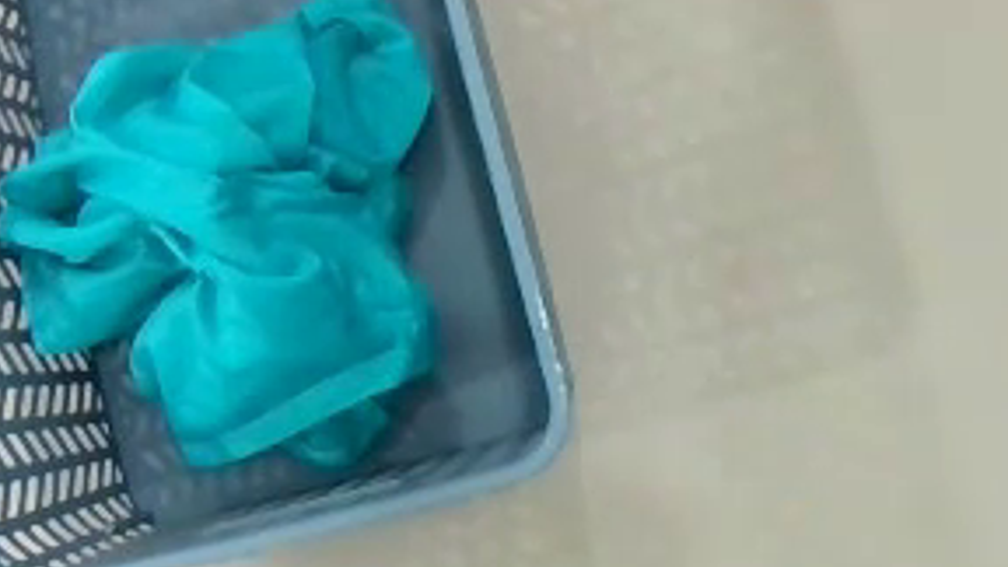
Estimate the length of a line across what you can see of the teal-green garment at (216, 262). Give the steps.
Physical size ≈ 16.3 cm
Endpoints: (213, 42), (219, 465)
Size in pixels = √((219 - 213)² + (465 - 42)²) = 423 px
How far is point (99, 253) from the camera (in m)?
0.440
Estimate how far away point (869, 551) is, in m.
0.511
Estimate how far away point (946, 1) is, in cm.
50.5
